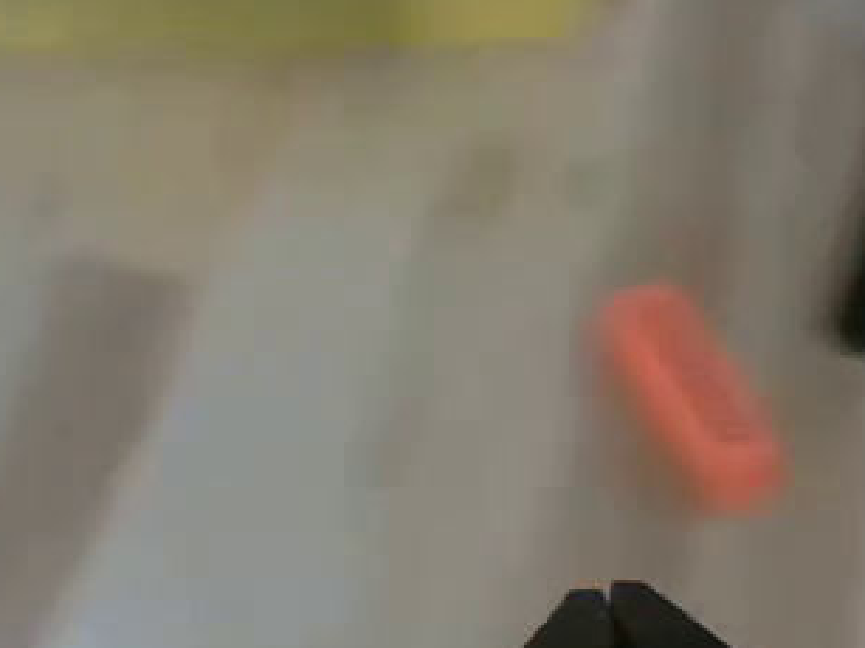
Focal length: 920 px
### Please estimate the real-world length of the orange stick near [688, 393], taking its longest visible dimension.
Approximately 0.066 meters

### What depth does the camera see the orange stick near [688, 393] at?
Approximately 0.233 meters

